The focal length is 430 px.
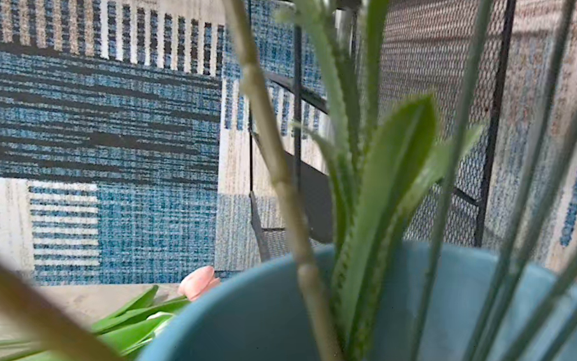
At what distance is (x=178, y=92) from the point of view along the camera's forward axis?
62.5 cm

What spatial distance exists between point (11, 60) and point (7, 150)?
9.6 centimetres

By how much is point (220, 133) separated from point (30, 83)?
8.05 inches

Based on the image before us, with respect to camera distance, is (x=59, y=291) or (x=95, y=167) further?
(x=95, y=167)

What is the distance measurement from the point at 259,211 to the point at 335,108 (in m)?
0.576

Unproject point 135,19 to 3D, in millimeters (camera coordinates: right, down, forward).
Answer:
(-169, -174, 604)

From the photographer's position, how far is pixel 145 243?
65.4cm

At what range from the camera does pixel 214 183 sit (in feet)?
2.139

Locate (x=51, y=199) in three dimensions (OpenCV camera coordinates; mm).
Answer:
(-279, 29, 628)

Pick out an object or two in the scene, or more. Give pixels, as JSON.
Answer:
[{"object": "stems", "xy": [319, 290]}]

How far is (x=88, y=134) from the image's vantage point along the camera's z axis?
24.42 inches

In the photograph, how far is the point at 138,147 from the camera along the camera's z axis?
63.1cm

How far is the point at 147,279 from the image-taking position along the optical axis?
26.13 inches

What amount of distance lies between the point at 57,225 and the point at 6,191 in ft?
0.202

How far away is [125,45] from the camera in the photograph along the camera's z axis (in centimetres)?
60.9

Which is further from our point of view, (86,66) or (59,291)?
(86,66)

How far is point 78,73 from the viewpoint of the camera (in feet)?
1.994
